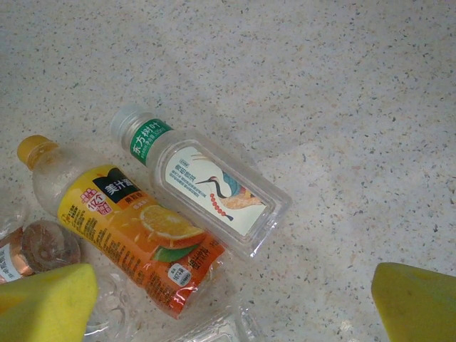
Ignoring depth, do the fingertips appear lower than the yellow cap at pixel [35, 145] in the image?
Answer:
Yes.
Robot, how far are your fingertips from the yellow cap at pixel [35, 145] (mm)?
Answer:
232 millimeters, roughly.
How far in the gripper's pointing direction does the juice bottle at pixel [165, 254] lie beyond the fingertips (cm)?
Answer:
7.6 centimeters or so.
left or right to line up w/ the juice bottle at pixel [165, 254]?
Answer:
My answer: left.
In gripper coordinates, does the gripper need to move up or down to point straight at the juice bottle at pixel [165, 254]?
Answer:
The gripper should go down.
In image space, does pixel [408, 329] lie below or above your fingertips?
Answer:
In the frame, pixel [408, 329] is below the fingertips.
